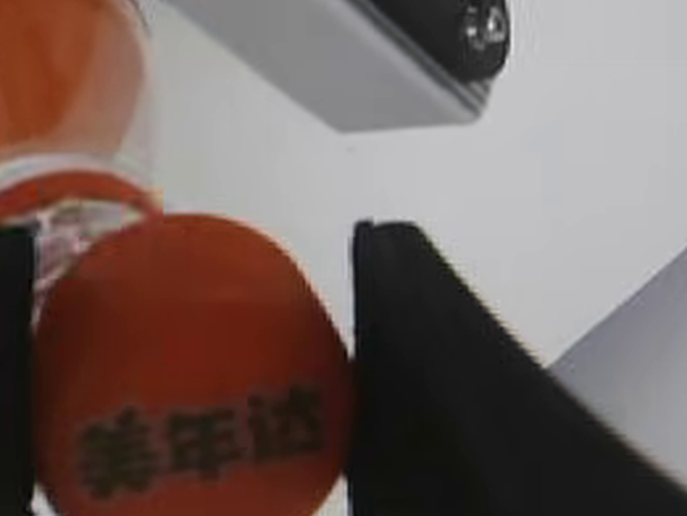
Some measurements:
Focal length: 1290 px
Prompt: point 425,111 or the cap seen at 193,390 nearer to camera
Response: cap seen at 193,390

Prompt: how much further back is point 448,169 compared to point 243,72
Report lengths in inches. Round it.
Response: 3

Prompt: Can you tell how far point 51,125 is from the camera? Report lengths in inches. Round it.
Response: 6

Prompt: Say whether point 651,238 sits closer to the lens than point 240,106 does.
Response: no

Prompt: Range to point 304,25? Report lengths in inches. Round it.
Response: 7

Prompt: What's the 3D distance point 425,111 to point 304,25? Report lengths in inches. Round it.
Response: 1

